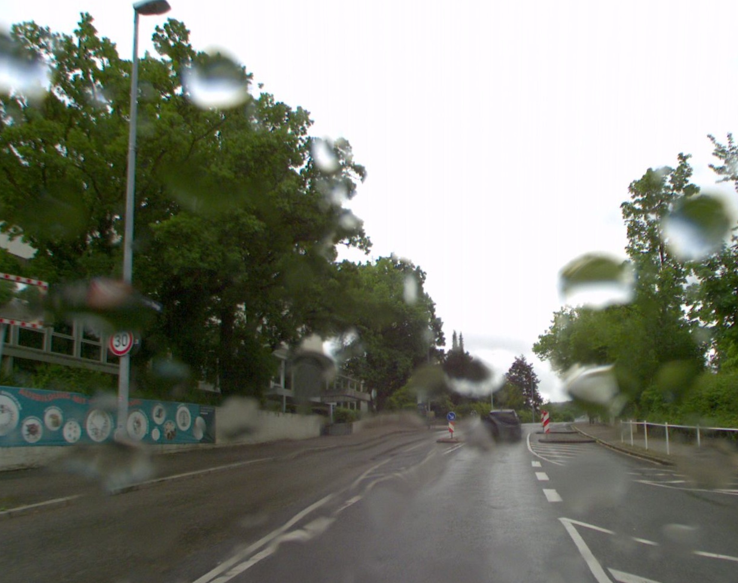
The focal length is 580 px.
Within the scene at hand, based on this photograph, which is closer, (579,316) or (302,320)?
(302,320)

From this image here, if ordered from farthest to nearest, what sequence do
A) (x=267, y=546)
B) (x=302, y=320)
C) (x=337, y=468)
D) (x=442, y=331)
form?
(x=442, y=331) > (x=302, y=320) > (x=337, y=468) > (x=267, y=546)

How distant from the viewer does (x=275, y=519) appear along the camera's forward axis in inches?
317

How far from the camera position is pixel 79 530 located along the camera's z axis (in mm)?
7608

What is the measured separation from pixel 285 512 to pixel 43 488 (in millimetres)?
5521

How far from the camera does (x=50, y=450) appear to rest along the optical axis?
1565 cm

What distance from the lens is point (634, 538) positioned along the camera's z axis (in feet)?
20.3

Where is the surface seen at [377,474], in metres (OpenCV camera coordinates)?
(0.21, 4.26, 13.26)

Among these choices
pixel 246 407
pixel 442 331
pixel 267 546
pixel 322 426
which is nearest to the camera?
pixel 267 546

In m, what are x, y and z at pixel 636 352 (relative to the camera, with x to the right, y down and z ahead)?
(12.91, 2.81, 26.64)

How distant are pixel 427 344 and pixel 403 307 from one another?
7.90m

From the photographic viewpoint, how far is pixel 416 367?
5141 cm

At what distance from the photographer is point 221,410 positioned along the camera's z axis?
23507 millimetres

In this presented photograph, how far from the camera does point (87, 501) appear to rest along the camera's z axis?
9.85 metres

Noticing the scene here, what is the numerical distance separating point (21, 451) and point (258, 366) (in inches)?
457

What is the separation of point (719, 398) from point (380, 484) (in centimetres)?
1293

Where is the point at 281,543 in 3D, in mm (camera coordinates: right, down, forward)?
(-1011, 2869, 6462)

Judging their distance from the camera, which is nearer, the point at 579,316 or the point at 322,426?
the point at 322,426

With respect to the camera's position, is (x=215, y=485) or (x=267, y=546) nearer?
(x=267, y=546)

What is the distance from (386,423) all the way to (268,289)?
26.1m

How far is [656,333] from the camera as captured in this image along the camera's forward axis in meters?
26.3

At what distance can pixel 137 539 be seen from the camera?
691cm

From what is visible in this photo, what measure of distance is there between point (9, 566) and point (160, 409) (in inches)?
572
